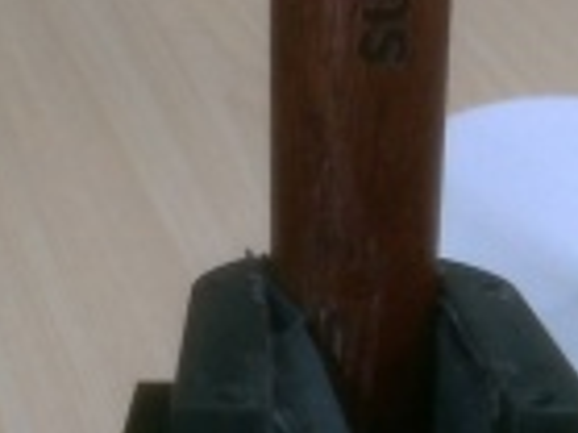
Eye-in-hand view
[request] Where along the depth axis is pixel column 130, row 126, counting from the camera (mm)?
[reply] 382
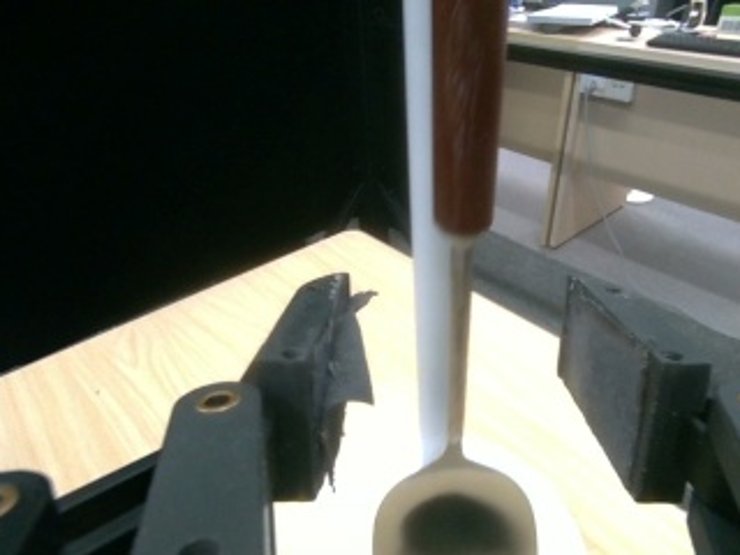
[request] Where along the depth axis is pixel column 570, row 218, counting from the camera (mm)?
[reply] 1757
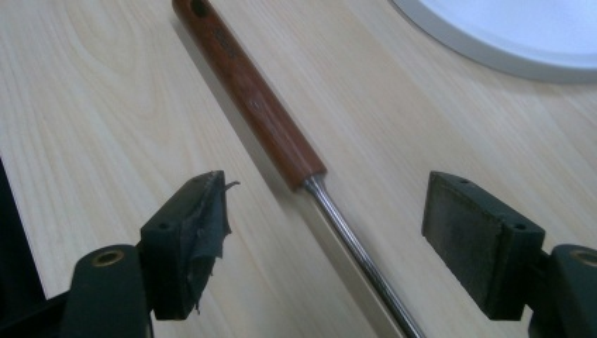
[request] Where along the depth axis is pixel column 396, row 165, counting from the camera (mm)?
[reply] 145
